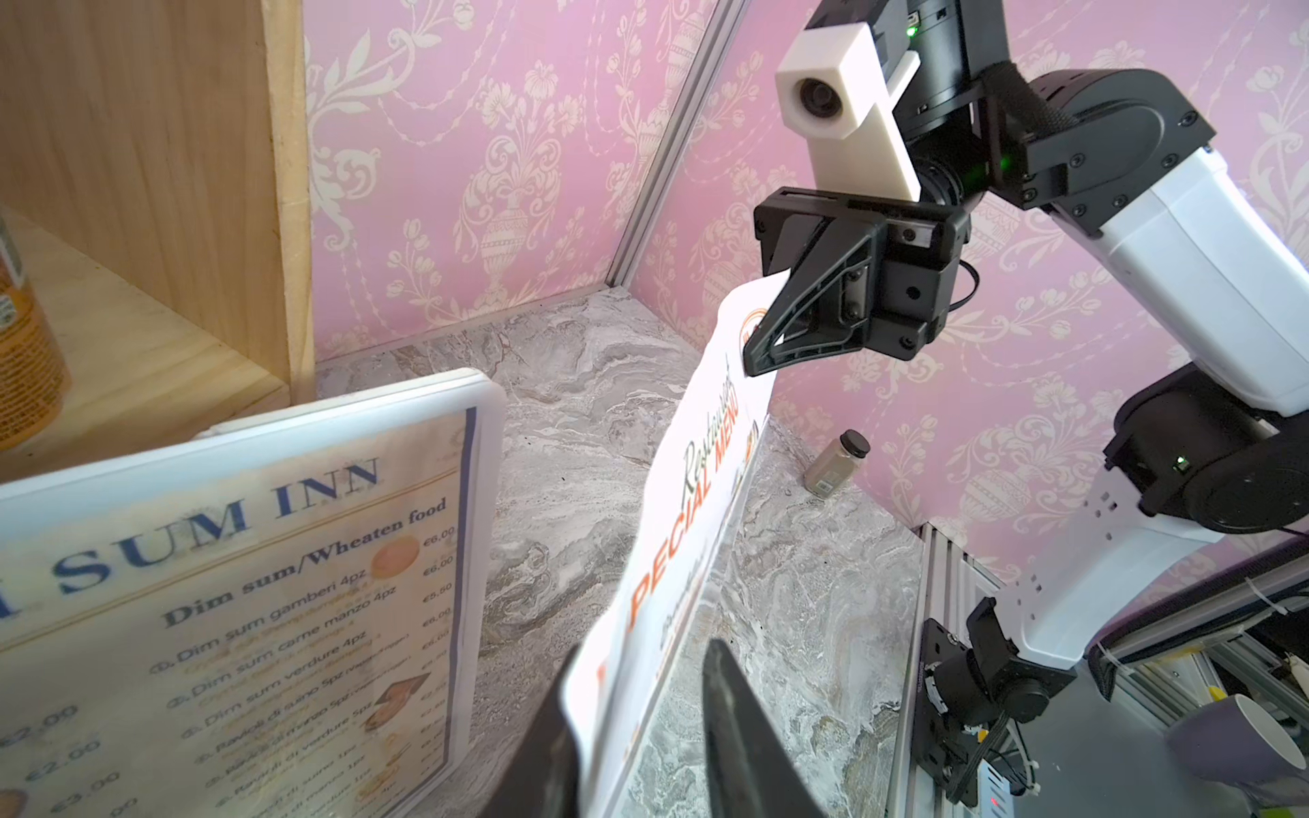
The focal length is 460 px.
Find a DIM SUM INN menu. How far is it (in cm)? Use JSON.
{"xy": [243, 581], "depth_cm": 14.1}
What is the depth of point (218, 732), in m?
0.161
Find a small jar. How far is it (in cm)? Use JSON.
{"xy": [843, 455], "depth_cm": 68.1}
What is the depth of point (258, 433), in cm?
12.5
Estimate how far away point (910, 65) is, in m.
0.184
